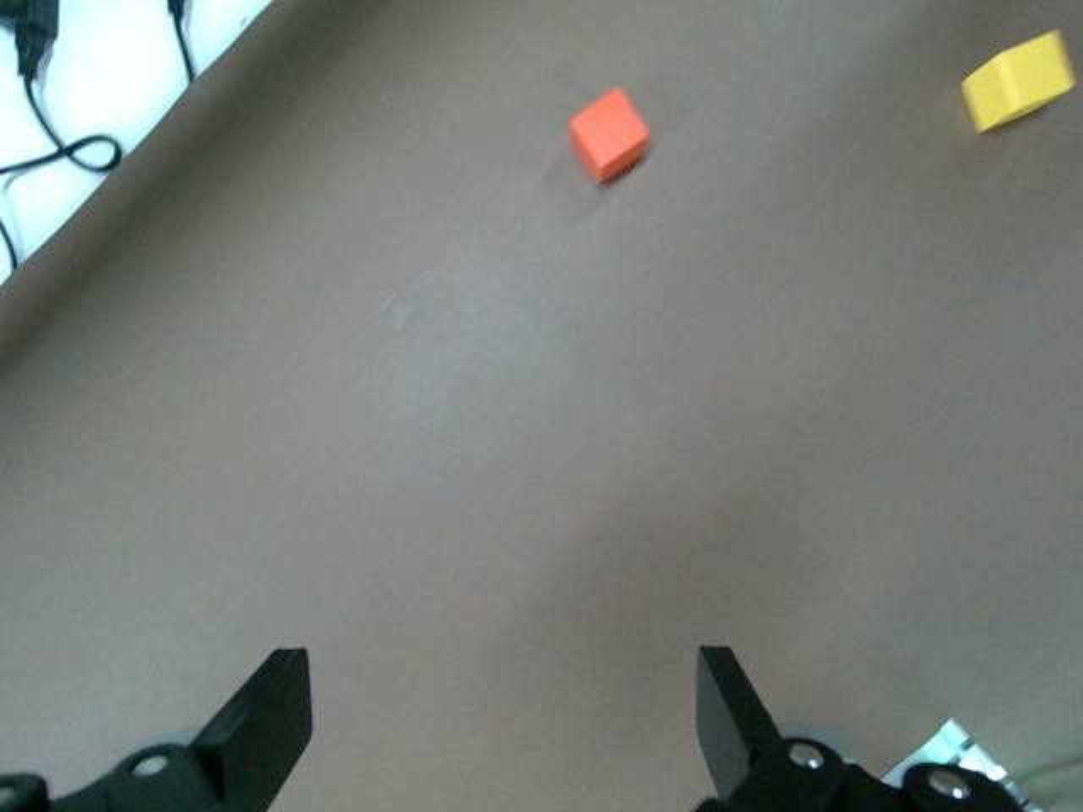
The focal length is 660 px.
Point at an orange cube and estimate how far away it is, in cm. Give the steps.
Position in the image: (611, 134)
Endpoints: (579, 155), (639, 116)
Size in pixels = √((639 − 579)² + (155 − 116)²) = 72 px
Real size ≈ 5.8 cm
Distance = focal length × real size / size in pixels = 660 × 5.8 / 72 = 53.2 cm
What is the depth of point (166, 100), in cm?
58.6
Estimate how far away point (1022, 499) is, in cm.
60.3
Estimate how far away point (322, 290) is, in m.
0.608
